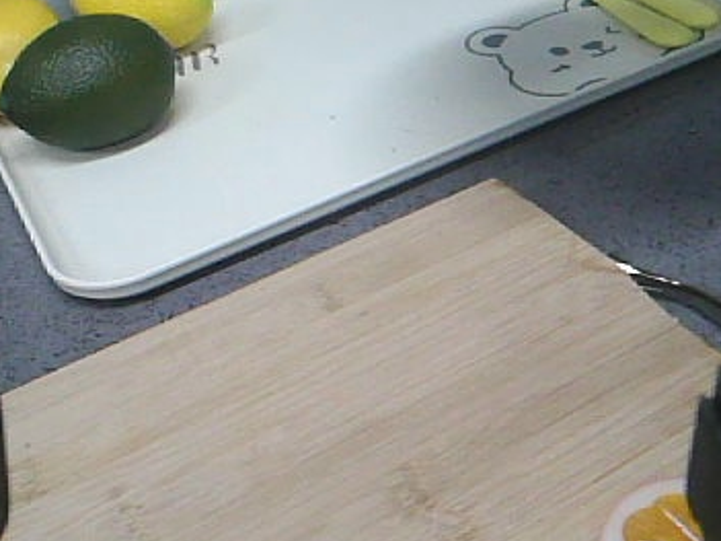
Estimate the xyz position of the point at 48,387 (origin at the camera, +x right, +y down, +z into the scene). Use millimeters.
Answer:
(-111, 41, 362)

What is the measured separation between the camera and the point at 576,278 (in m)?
0.375

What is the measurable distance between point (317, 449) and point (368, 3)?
1.193ft

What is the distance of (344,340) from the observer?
365 mm

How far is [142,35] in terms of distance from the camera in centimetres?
48.6

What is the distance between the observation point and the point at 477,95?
505mm

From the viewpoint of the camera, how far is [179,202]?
46.5 cm

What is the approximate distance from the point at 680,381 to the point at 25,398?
0.224 metres

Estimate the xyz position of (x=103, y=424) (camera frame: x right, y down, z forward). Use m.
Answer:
(-0.087, 0.052, 0.345)

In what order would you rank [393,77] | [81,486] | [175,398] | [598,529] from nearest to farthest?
[598,529] < [81,486] < [175,398] < [393,77]

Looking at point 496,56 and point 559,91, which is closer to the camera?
point 559,91

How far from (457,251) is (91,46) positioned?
0.681ft

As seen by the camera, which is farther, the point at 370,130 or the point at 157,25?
the point at 157,25

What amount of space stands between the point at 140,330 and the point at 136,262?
40 millimetres

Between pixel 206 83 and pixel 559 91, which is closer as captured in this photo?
pixel 559 91

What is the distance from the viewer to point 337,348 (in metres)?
0.362

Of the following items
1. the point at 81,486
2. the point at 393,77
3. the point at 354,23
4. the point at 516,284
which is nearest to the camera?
the point at 81,486

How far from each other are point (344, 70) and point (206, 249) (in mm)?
174

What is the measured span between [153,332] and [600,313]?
164mm

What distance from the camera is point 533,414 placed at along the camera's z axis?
0.329m

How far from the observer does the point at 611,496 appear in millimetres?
302

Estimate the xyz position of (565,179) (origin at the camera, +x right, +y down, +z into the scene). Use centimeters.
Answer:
(9.1, -4.0, 44.5)

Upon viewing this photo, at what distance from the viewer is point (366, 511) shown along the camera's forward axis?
30.7 centimetres
